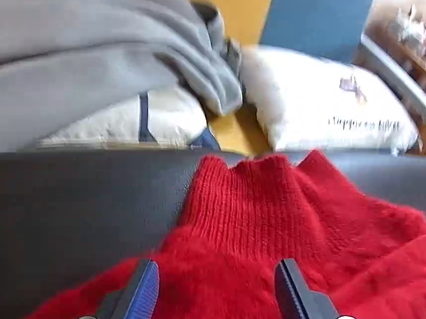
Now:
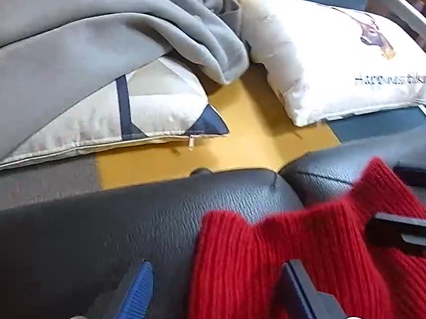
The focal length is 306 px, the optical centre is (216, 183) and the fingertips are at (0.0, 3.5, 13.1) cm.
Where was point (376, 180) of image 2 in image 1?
[316, 163]
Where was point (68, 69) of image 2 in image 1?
[103, 80]
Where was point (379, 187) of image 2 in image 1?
[318, 167]
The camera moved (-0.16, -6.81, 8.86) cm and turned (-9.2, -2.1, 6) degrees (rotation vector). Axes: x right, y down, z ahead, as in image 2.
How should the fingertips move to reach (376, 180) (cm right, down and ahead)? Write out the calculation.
Match in image 1: (316, 163)
Lens distortion: large, but it has little effect on this depth
Corrected for the turn = (316, 163) rotated by (9.2, 2.1, -6) degrees = (326, 101)
Parallax in y = 101 - 180 = -79 px
Pixels from centre = 101 - 183 = -82 px
Depth = (focal length · move down - pixels from centre · move ahead) / parallax = (306 · (-6.81) - (-82) · 8.86) / (-79) = (-2083.86 - (-726.52)) / (-79) = -1357.34 / (-79) = 17.2 cm
Right of the camera ≈ 10.0 cm
Down from the camera ≈ -0.2 cm
Offset = (right, down, depth) - fingertips = (10.0, -0.2, 17.2) - (0.0, 3.5, 13.1) = (10.0, -3.7, 4.1) cm
Would the fingertips close on that exact spot? no
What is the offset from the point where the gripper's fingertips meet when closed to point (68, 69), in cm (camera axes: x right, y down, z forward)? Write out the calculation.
Match in image 1: (103, 80)
Lens distortion: too large to triangulate
Estimated depth ≈ 27.4 cm
Right of the camera ≈ -15.3 cm
Down from the camera ≈ -11.8 cm
Offset = (right, down, depth) - fingertips = (-15.3, -11.8, 27.4) - (0.0, 3.5, 13.1) = (-15.3, -15.3, 14.3) cm
Would the fingertips close on that exact spot? no
